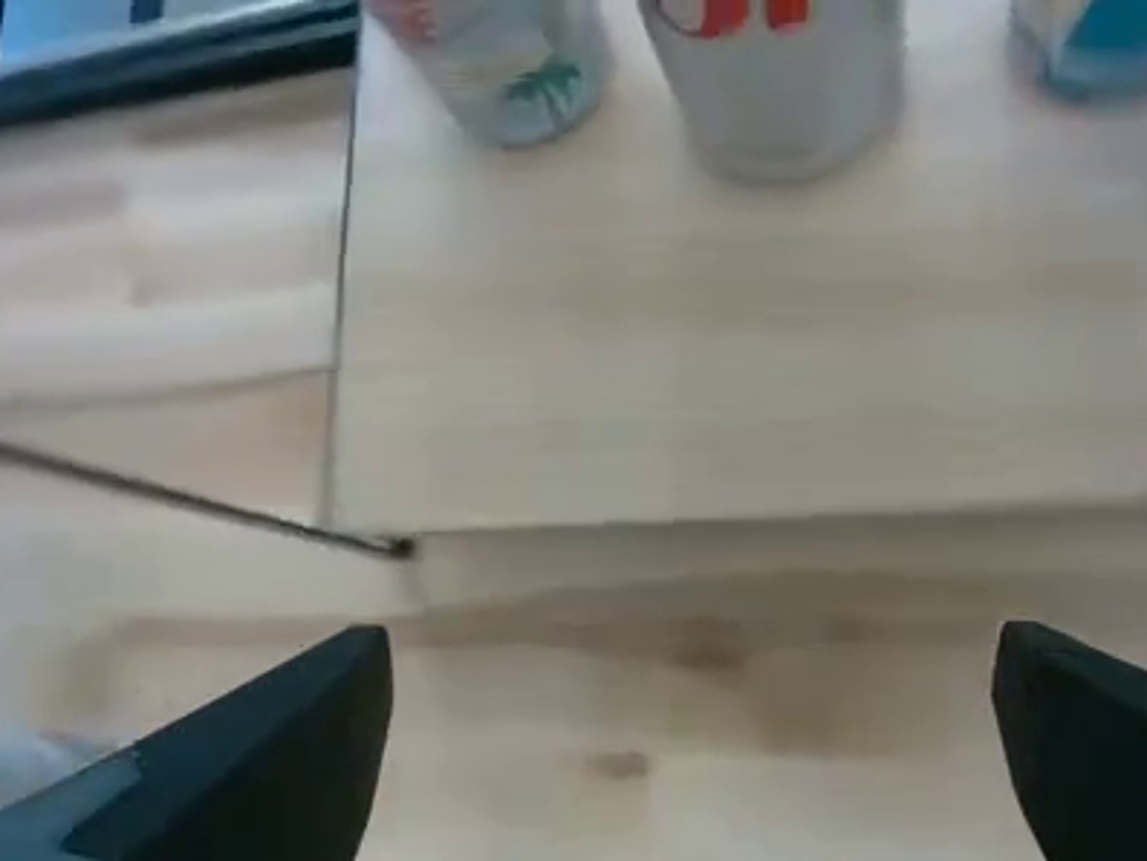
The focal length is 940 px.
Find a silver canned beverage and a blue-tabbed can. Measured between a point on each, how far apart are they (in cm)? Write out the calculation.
Silver canned beverage: at (784, 67), depth ≈ 21.9 cm
Blue-tabbed can: at (1119, 47), depth ≈ 23.0 cm
Gap across the image ≈ 8.6 cm
Depth gap = 23.0 − 21.9 = 1.1 cm
Straight-line distance = √(gap across the image² + depth gap²) = √(8.6² + 1.1²) = 8.7 cm
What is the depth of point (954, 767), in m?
0.28
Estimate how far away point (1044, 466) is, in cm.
24.2
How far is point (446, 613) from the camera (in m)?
0.33
